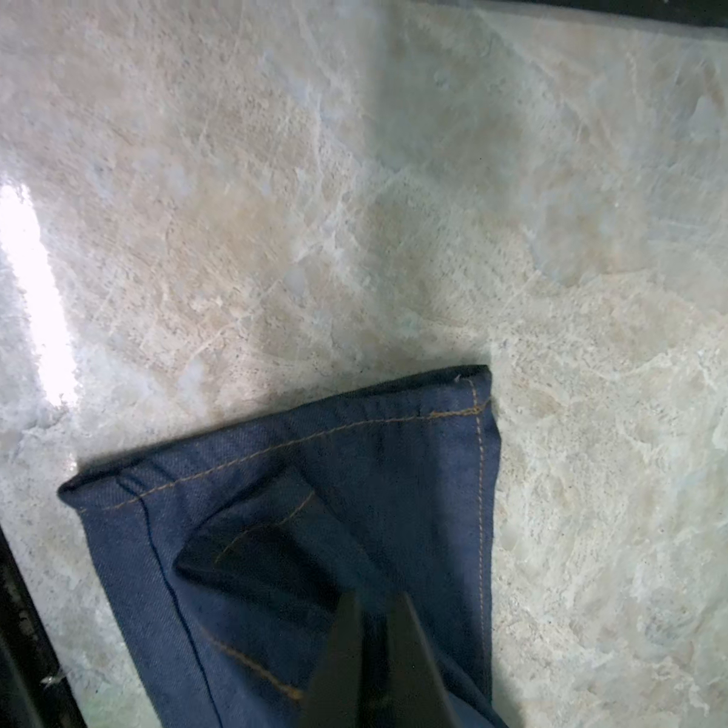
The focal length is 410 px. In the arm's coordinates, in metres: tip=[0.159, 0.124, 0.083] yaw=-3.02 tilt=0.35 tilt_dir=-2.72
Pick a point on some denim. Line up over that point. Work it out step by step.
Denim: pixel (309, 504)
Going straight down, the gripper lands at: (308, 445)
Error right in the picture ≈ -0.002 m
Error up in the picture ≈ -0.022 m
Picture right, in the arm's axes = (cos(yaw), sin(yaw)) = (cos(-3.02), sin(-3.02)) = (-0.993, -0.121)
Picture up, in the arm's axes = (-sin(yaw), cos(yaw)) = (0.121, -0.993)
Move = error right × picture right + error up × picture up = -0.002 × (-0.993, -0.121) + (-0.022) × (0.121, -0.993) = (-0.001, 0.022) m
New position = tip + move = (0.159, 0.124) + (-0.001, 0.022) = (0.158, 0.146) m
Length of the move = √((-0.001)² + 0.022²) = 0.022 m
Already lined up (within 0.02 m)? 0.022 ≥ 0.02, so no
